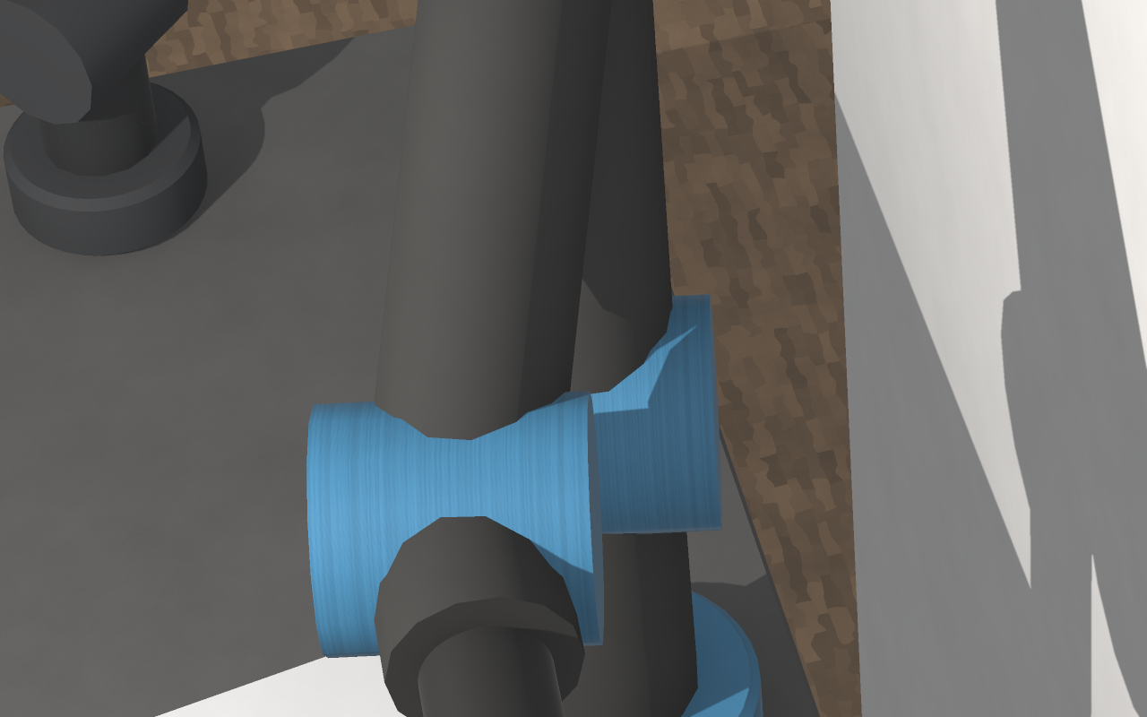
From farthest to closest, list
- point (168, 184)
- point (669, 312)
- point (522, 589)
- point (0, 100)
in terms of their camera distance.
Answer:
point (0, 100)
point (168, 184)
point (669, 312)
point (522, 589)

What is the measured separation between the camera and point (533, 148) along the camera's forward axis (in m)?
1.80

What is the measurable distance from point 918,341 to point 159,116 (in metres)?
0.38

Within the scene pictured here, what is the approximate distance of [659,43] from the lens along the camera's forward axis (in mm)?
3429

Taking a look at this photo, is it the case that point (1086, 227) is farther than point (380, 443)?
Yes

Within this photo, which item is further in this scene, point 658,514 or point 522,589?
point 658,514

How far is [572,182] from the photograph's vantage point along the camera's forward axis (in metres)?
1.81

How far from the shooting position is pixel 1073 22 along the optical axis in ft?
6.42

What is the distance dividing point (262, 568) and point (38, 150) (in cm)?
25.6

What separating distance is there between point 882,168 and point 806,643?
66.5cm

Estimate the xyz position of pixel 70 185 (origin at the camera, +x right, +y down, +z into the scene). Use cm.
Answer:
(-22.4, -7.7, 229.7)

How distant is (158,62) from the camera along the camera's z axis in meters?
3.45

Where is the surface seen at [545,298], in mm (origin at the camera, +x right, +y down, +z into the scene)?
(-10, -21, 1798)

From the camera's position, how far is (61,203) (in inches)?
90.27

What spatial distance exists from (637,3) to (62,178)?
1.665 ft

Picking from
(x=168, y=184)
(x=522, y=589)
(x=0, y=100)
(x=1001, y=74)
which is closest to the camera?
(x=522, y=589)

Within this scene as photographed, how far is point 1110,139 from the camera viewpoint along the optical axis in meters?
1.94

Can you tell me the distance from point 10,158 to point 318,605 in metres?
0.58

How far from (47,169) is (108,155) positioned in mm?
32

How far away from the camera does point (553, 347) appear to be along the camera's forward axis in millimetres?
1801

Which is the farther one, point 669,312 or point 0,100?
point 0,100

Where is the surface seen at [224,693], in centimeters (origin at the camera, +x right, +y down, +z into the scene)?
(-14.3, 13.8, 212.3)

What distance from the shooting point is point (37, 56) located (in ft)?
7.35
